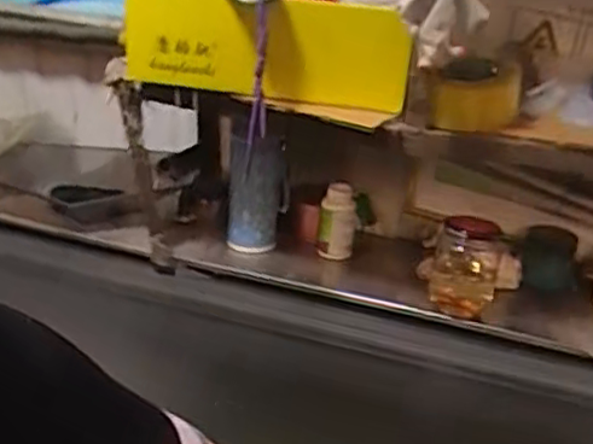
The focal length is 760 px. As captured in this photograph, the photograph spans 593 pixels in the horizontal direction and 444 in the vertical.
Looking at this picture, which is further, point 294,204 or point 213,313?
point 294,204

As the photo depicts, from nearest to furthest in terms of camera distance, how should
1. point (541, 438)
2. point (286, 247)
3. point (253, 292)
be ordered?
1. point (541, 438)
2. point (253, 292)
3. point (286, 247)

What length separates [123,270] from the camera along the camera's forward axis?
1089mm

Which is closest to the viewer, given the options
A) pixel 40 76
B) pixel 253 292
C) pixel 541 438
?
pixel 541 438

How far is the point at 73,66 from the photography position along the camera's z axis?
1256 millimetres

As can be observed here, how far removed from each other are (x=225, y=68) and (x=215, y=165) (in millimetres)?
321

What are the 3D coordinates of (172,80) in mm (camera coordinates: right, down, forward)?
(-149, -170, 916)

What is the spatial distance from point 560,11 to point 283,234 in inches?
20.07

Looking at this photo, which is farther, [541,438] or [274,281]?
[274,281]

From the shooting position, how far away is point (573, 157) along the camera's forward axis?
2.769ft

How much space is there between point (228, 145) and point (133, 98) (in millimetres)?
169

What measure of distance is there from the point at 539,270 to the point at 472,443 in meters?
0.407

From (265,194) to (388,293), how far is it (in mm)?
230

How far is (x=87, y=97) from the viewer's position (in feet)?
4.171

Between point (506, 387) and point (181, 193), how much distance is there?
549 millimetres

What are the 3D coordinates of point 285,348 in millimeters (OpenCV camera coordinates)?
(-13, 156, 938)

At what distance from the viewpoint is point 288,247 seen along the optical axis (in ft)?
3.819

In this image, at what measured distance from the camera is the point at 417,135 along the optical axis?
87.9 cm

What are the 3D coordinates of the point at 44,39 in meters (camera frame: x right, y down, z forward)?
(-0.411, -0.299, 1.260)

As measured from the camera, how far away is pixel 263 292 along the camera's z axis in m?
1.053

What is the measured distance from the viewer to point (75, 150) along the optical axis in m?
1.314

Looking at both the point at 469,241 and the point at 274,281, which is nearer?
the point at 469,241

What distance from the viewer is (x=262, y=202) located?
1.120m
